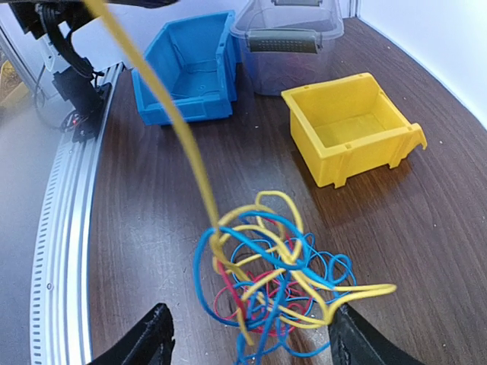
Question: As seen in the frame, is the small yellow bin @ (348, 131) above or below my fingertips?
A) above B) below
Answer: A)

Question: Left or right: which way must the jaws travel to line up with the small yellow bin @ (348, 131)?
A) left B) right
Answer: B)

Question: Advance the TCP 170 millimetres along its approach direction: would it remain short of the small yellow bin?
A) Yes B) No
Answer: A)

